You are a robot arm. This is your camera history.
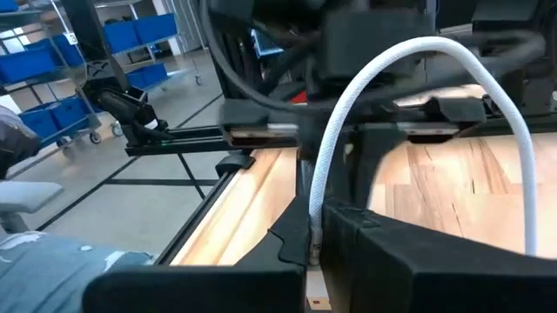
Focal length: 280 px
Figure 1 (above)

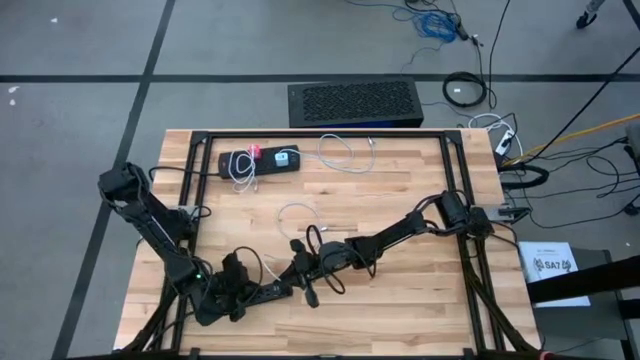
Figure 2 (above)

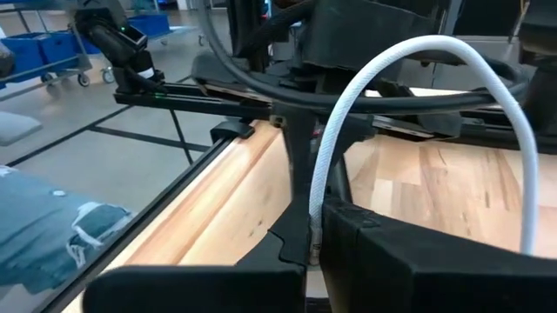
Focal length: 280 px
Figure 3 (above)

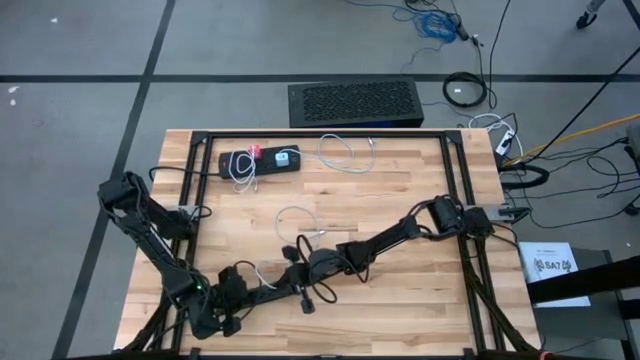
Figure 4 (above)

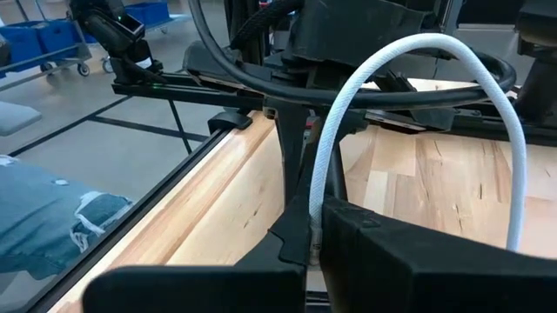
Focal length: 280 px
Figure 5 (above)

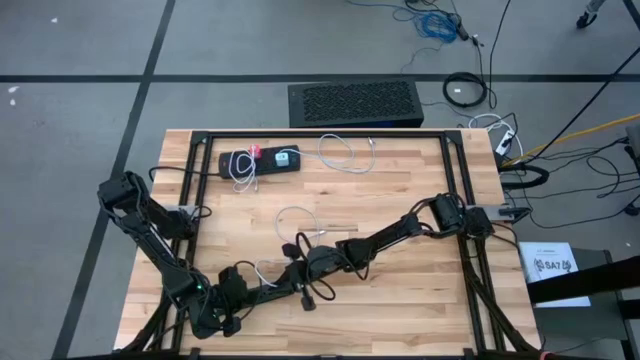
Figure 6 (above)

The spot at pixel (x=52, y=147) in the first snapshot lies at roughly 286.0 cm from the camera.
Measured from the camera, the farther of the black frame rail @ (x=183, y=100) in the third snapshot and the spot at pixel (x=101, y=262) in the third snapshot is the black frame rail @ (x=183, y=100) in the third snapshot.
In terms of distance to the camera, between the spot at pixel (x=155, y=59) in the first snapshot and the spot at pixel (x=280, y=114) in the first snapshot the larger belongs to the spot at pixel (x=155, y=59) in the first snapshot.
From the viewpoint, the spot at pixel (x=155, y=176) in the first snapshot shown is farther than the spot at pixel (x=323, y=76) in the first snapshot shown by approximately 193.8 cm.
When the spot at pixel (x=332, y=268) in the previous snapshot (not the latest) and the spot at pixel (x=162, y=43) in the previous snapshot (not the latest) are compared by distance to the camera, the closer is the spot at pixel (x=332, y=268) in the previous snapshot (not the latest).
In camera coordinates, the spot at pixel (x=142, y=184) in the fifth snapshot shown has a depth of 143.3 cm.
